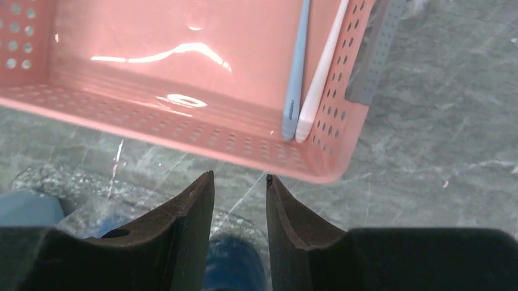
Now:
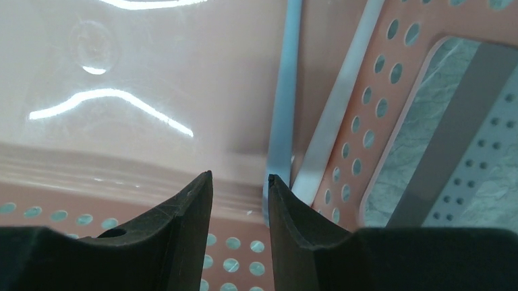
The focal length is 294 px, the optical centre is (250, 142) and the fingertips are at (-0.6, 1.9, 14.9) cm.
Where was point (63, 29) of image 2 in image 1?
[183, 4]
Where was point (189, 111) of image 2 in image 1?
[243, 58]
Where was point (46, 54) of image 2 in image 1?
[169, 17]
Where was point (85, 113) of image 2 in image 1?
[180, 55]
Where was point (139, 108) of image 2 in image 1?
[213, 55]
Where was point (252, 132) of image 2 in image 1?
[279, 73]
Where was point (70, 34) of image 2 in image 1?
[186, 6]
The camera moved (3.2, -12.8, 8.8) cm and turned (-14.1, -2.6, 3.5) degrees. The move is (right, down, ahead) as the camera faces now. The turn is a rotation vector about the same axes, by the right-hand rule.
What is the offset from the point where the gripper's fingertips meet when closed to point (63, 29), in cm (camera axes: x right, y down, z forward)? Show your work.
Match in image 1: (183, 4)
Lens distortion: small
Corrected for the turn = (183, 4) rotated by (14.1, 2.6, -3.5) degrees = (175, -91)
Parallax in y = -91 - 29 = -120 px
Pixels from centre = -91 - 142 = -233 px
Depth = (focal length * move down - pixels from centre * move ahead) / parallax = (294 * (-12.8) - (-233) * 8.8) / (-120) = (-3763.2 - (-2050.4)) / (-120) = -1712.8 / (-120) = 14.3 cm
Right of the camera = (x - centre x) * depth / focal length = (63 - 250) * 14.3 / 294 = -9.1 cm
Down from the camera = (y - centre y) * depth / focal length = (29 - 142) * 14.3 / 294 = -5.5 cm
From the fingertips = (right, down, depth) - fingertips = (-9.1, -5.5, 14.3) - (-0.6, 1.9, 14.9) = (-8.5, -7.4, -0.6) cm
Between the fingers? no
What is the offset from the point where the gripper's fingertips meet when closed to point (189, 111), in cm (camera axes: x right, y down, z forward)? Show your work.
Match in image 1: (243, 58)
Lens distortion: small
Corrected for the turn = (243, 58) rotated by (14.1, 2.6, -3.5) degrees = (248, -28)
Parallax in y = -28 - 111 = -139 px
Pixels from centre = -28 - 142 = -170 px
Depth = (focal length * move down - pixels from centre * move ahead) / parallax = (294 * (-12.8) - (-170) * 8.8) / (-139) = (-3763.2 - (-1496)) / (-139) = -2267.2 / (-139) = 16.3 cm
Right of the camera = (x - centre x) * depth / focal length = (189 - 250) * 16.3 / 294 = -3.4 cm
Down from the camera = (y - centre y) * depth / focal length = (111 - 142) * 16.3 / 294 = -1.7 cm
From the fingertips = (right, down, depth) - fingertips = (-3.4, -1.7, 16.3) - (-0.6, 1.9, 14.9) = (-2.8, -3.6, 1.4) cm
Between the fingers? no
